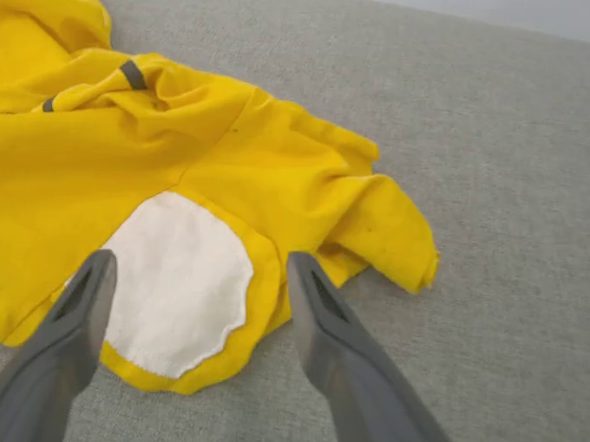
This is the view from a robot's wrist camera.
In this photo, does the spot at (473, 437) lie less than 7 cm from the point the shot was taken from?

no

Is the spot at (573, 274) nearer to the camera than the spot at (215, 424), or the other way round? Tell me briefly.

The spot at (215, 424) is the nearer one.

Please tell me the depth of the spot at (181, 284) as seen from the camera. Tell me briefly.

The depth is 15.9 cm.

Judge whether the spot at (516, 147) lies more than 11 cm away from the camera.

yes

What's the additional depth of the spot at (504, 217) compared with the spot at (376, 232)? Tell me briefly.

Looks like 5.3 cm.

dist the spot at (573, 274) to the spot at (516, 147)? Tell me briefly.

Somewhere around 7.8 cm.

